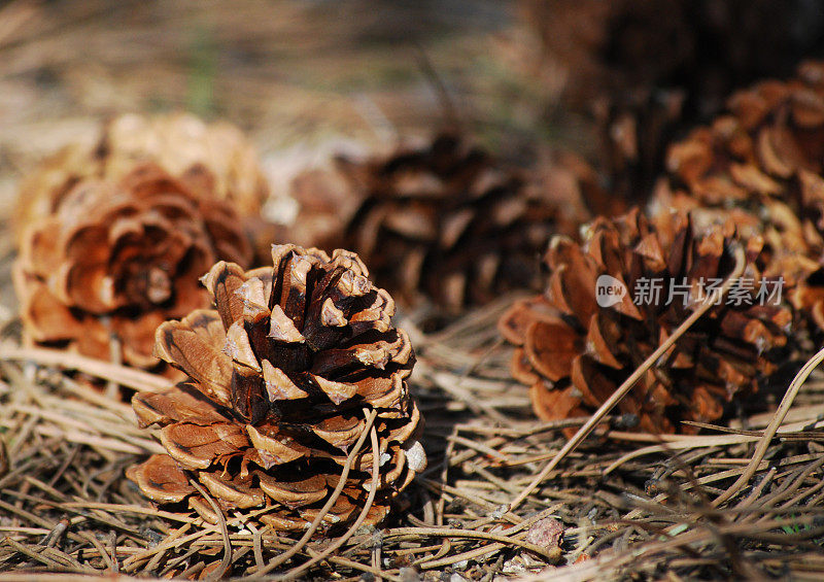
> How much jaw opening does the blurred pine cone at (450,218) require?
52 mm
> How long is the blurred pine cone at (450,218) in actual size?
85 mm
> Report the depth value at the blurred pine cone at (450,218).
266 mm
